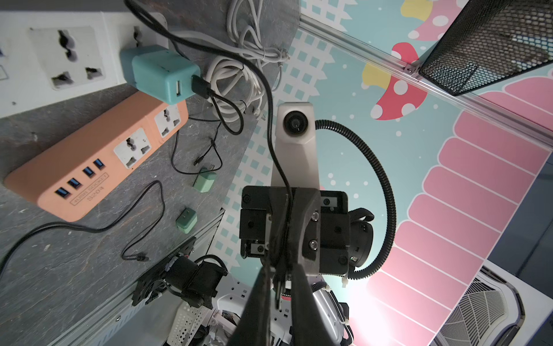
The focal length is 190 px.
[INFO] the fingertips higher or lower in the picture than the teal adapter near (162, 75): lower
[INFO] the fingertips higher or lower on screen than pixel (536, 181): lower
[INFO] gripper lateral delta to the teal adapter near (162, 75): 9.0 centimetres to the left
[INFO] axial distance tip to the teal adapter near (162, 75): 10.0 centimetres
